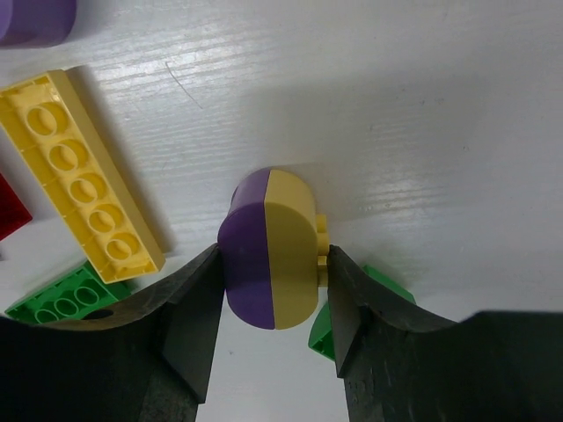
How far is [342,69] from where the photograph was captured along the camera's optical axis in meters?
0.133

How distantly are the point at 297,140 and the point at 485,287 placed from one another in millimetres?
122

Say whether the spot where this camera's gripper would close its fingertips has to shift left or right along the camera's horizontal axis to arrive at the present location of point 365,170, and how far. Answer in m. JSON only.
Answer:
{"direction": "right", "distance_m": 0.039}

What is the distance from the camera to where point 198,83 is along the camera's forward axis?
0.138m

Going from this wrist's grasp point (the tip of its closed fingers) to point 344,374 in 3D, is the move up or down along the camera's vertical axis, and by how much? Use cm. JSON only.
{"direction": "down", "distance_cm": 2.8}

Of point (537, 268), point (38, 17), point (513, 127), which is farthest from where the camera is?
point (537, 268)

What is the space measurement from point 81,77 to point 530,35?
0.174 m

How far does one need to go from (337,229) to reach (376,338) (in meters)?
0.101

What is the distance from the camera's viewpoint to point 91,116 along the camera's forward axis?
0.146 m

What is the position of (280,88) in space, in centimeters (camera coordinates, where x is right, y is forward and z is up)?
(-0.4, 13.7, 4.8)

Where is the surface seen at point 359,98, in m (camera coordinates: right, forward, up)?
(0.028, 0.137, 0.044)

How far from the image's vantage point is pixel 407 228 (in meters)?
0.162

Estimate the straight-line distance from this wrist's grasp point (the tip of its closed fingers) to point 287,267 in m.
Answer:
0.015

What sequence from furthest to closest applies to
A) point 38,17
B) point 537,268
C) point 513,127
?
point 537,268, point 513,127, point 38,17

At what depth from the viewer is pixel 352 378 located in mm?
88

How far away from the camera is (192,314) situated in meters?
0.095

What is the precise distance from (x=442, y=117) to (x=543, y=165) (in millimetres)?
50

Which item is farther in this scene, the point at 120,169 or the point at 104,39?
the point at 120,169

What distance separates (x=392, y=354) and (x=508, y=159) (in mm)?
126

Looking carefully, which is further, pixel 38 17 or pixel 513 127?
pixel 513 127

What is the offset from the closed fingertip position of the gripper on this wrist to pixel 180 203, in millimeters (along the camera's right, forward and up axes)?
(-45, 14, 21)

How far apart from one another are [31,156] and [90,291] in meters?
0.076

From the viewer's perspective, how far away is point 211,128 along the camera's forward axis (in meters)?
0.146

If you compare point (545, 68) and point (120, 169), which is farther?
point (120, 169)

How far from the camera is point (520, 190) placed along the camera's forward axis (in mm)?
151

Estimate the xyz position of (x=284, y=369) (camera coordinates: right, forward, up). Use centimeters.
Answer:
(-0.3, 21.0, -9.9)

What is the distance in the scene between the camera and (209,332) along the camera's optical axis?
11.5 centimetres
